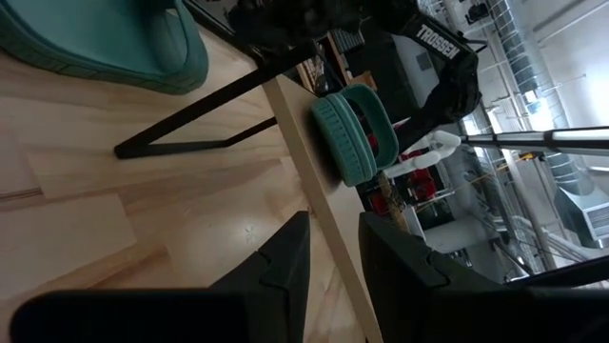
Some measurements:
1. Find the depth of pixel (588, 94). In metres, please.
2.980
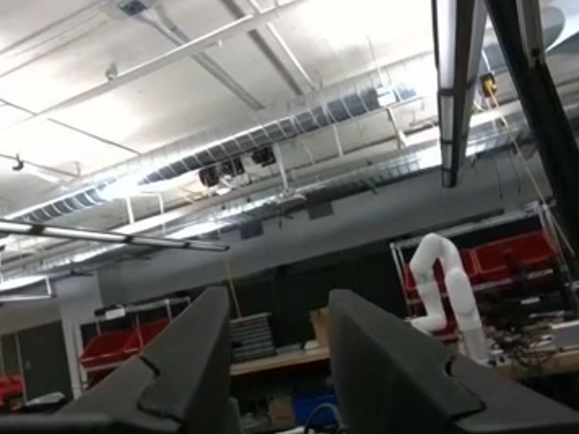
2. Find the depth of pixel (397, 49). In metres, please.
3.956
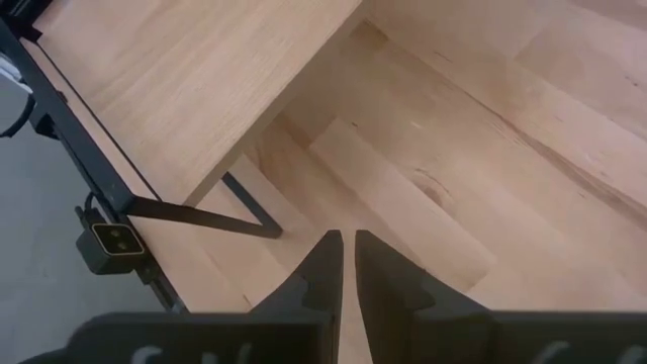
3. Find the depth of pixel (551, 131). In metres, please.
0.268
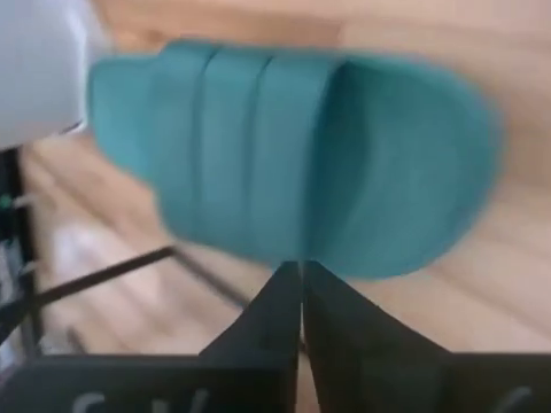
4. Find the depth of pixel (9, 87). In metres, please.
0.248
